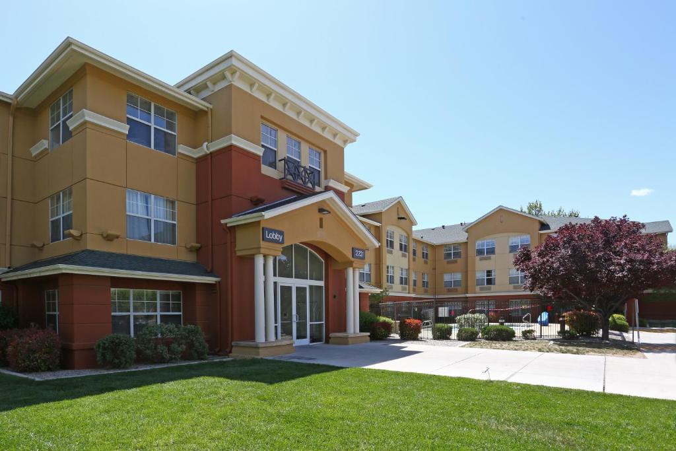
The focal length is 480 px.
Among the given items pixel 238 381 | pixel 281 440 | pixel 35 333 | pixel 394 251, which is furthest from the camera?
pixel 394 251

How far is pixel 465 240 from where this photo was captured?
4497 cm

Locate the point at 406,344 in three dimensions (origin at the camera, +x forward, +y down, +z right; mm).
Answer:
(18281, 4506, 2616)

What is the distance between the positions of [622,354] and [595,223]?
20.4 feet

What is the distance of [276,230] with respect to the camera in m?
15.3

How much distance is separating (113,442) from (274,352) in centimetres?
898

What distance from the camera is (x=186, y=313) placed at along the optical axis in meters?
15.7

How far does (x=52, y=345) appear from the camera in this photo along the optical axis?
11.9 m

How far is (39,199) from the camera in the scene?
16.1m

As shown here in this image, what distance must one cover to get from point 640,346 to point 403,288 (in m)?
23.9

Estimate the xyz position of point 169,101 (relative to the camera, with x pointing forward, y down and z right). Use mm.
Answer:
(16125, -4151, -5642)

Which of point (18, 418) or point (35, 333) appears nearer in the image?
point (18, 418)

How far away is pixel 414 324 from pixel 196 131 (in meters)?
11.7

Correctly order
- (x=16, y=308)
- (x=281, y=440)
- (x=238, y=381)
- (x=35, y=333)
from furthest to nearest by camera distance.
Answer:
(x=16, y=308)
(x=35, y=333)
(x=238, y=381)
(x=281, y=440)

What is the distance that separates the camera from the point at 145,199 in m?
15.3

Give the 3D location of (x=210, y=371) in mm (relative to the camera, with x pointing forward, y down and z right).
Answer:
(11266, 3409, -2970)

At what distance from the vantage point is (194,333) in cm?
1405

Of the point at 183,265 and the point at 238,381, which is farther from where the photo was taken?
the point at 183,265

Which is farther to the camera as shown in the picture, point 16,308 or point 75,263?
point 16,308

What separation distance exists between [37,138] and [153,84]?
16.5 feet

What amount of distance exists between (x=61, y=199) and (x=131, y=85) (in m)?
4.13

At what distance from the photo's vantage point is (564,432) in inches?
246

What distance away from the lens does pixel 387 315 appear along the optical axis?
28984 mm
